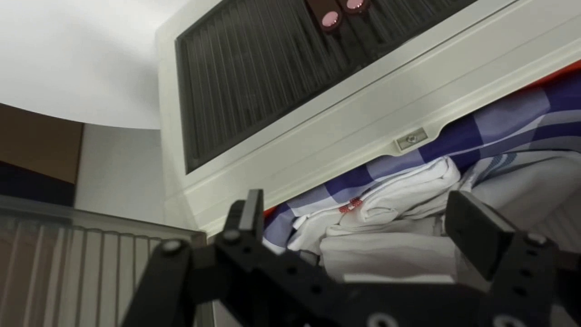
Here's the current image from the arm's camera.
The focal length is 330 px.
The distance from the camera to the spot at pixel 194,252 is 0.11 m.
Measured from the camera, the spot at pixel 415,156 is 0.26 m away.
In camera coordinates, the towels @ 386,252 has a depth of 0.34 m.
